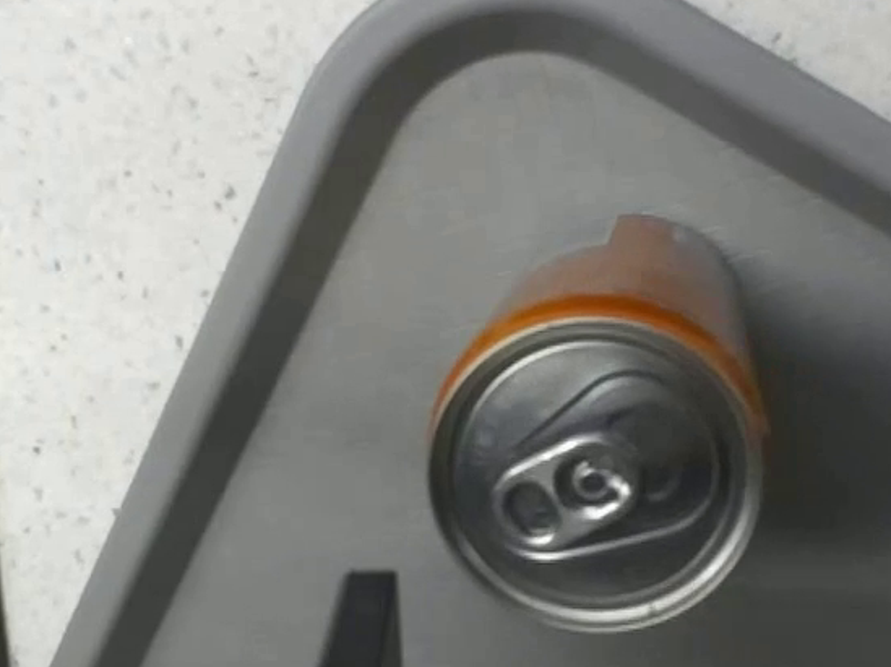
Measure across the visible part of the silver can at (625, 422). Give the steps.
True size ≈ 5.1 cm
Edges: (430, 468), (758, 392)
Apparent size = √((758 − 430)² + (468 − 392)²) = 337 px
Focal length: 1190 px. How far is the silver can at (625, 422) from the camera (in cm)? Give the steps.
Distance = focal length × true size ÷ apparent size = 1190 × 5.1 ÷ 337 = 18.0 cm
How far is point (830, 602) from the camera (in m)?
0.288
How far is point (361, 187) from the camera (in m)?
0.266
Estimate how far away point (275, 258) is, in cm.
26.4
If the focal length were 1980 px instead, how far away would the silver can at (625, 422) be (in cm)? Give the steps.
Distance = focal length × true size ÷ apparent size = 1980 × 5.1 ÷ 337 = 30.0 cm
